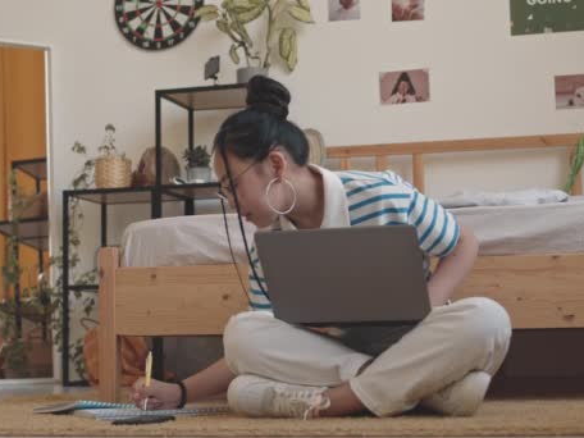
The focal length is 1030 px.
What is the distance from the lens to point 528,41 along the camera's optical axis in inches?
140

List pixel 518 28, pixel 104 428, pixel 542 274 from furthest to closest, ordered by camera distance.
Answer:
pixel 518 28 > pixel 542 274 > pixel 104 428

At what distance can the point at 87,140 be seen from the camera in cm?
389

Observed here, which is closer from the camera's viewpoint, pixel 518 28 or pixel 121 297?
pixel 121 297

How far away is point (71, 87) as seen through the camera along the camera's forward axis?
154 inches

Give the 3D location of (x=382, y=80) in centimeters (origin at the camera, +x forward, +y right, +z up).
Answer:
(366, 32, 50)

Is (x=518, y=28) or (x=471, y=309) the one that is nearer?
(x=471, y=309)

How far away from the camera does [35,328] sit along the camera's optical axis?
382 cm

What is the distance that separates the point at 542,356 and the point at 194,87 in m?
1.48

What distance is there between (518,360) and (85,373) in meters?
1.54

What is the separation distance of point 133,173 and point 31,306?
25.5 inches

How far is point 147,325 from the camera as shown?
2.30 metres

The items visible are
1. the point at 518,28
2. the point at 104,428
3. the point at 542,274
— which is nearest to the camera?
the point at 104,428

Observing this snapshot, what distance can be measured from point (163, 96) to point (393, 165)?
0.85 meters

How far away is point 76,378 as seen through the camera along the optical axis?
3.79 metres

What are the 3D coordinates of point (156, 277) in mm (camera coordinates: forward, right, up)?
(2299, -302, -130)

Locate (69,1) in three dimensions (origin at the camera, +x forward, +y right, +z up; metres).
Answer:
(3.95, -0.85, 0.83)

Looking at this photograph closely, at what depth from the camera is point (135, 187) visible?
11.6 ft

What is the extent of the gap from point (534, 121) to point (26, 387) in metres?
1.99

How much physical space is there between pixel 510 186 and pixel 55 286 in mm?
1692

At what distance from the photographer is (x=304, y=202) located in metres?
1.64

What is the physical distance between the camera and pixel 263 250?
5.21 ft

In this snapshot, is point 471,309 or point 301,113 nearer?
point 471,309
